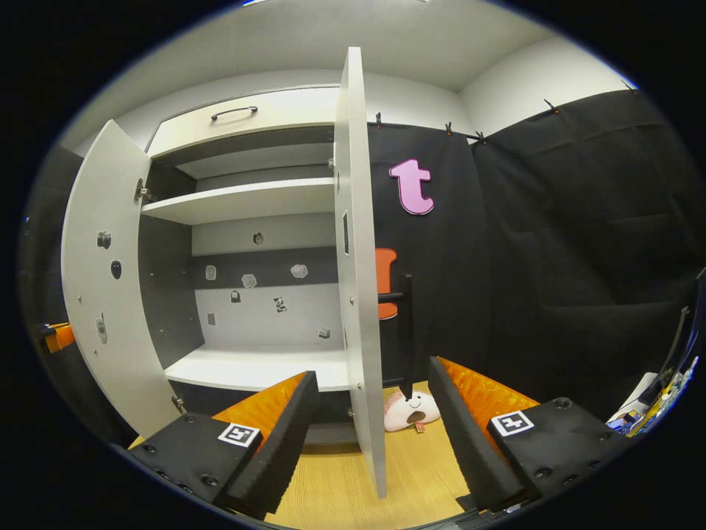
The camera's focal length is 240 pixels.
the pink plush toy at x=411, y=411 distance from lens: 251 mm
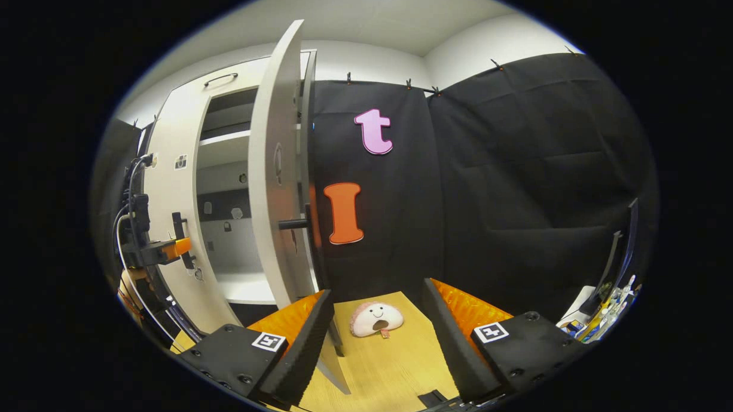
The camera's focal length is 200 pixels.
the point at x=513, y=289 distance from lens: 270 mm
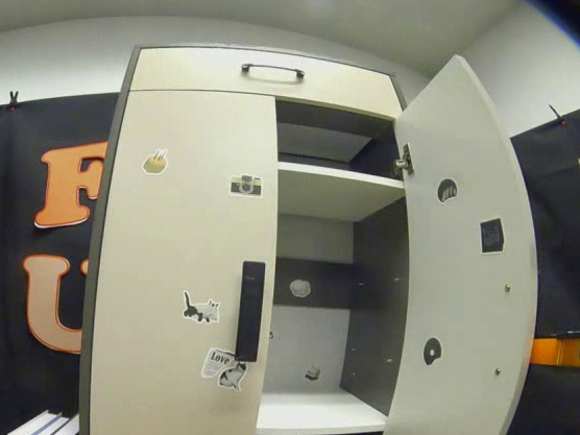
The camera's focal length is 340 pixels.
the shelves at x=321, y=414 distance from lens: 513 mm
